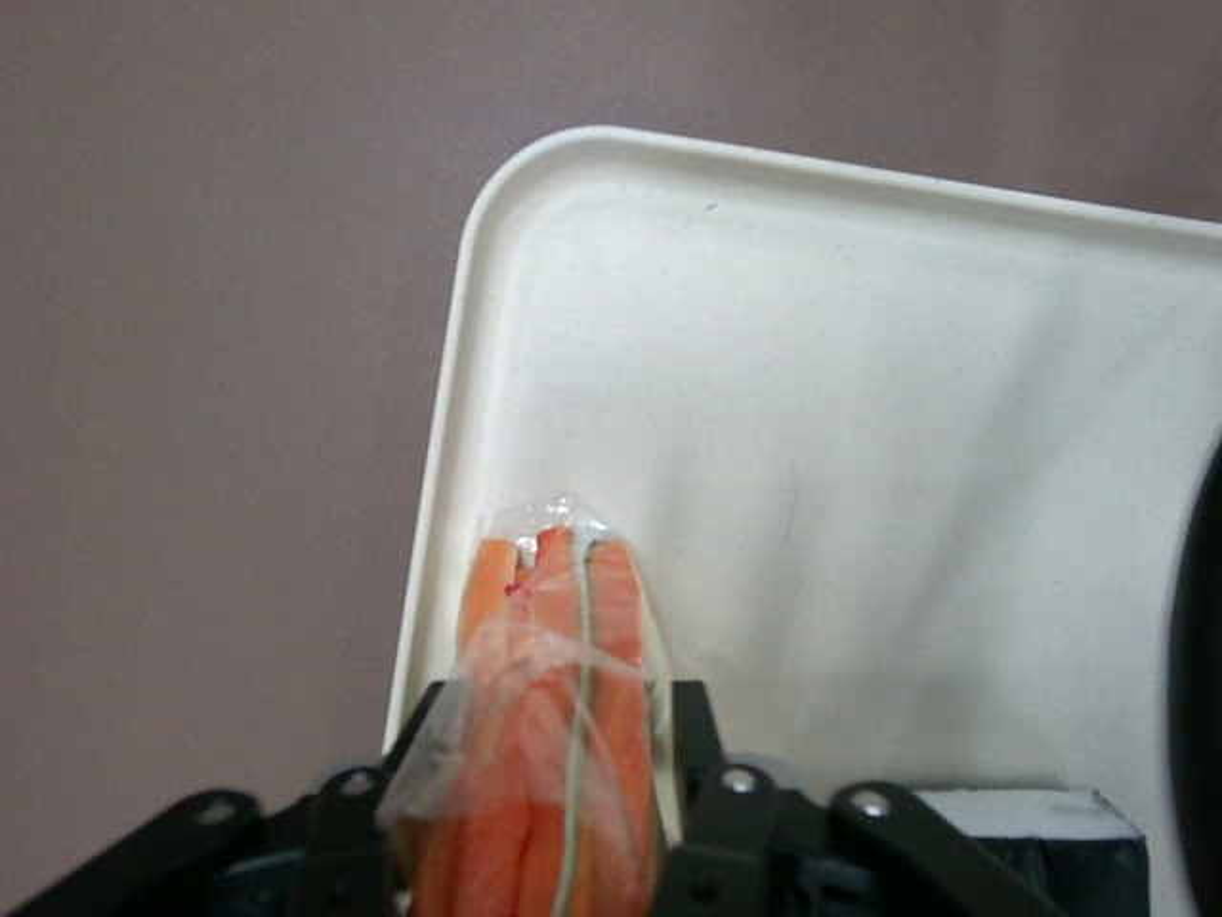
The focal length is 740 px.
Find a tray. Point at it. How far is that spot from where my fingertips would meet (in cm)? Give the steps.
Where the fingertips would meet: at (573, 712), depth ≈ 15.5 cm
Tray: at (892, 421), depth ≈ 18.6 cm
Forward = object depth - fingertip depth = 18.6 - 15.5 = 3.1 cm
Right of the fingertips ≈ 7.9 cm
Down from the fingertips ≈ -6.3 cm
Straight-line distance = √(forward² + right² + down²) = √(3.1² + 7.9² + (-6.3)²) = 10.6 cm
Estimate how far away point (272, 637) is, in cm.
20.2
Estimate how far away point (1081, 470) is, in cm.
18.4
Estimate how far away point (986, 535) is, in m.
0.19
